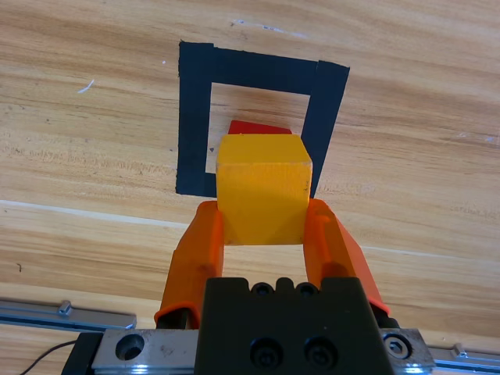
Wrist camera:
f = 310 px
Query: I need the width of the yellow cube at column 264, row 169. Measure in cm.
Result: Just about 3.9 cm.
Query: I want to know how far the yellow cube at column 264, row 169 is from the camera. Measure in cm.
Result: It's roughly 12.6 cm from the lens.
